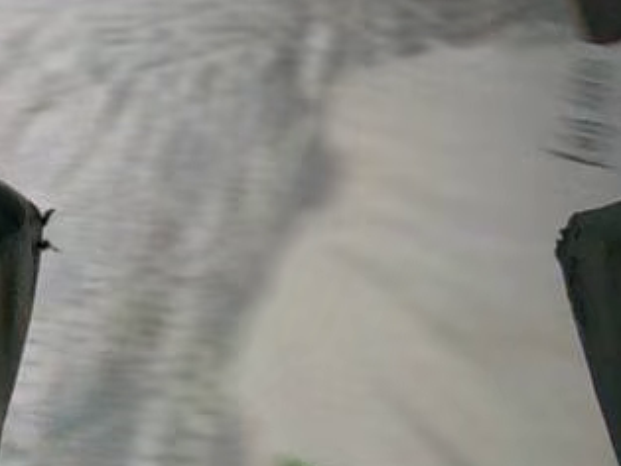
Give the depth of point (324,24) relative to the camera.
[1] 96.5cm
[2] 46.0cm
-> [1] 96.5cm
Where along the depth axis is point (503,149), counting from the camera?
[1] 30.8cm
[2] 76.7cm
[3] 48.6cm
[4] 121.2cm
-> [3] 48.6cm
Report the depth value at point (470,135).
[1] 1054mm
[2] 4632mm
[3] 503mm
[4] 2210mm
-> [3] 503mm
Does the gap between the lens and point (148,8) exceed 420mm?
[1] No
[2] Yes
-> [2] Yes
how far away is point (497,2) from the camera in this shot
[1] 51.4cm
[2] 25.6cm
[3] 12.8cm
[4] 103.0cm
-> [4] 103.0cm
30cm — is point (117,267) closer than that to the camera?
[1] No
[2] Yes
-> [1] No
